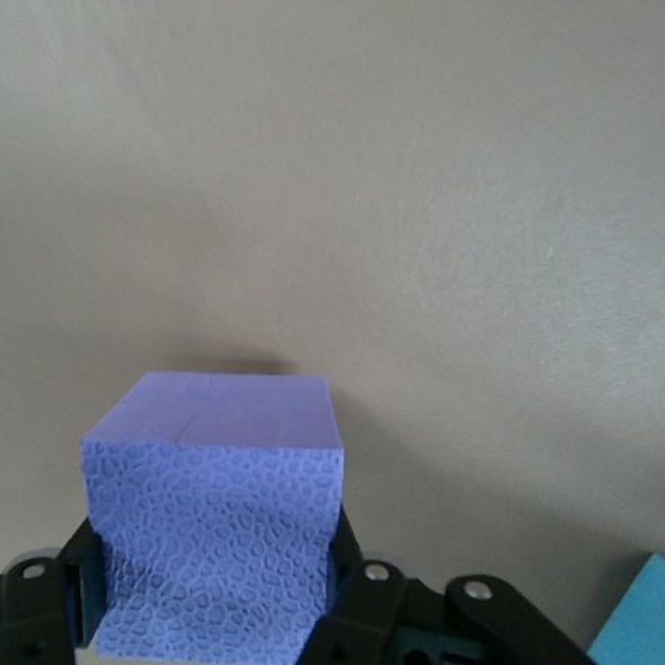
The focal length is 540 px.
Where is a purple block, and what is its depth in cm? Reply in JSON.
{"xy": [214, 470], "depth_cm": 11.8}
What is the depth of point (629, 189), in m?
0.182
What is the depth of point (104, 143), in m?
0.190
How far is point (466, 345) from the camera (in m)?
0.195
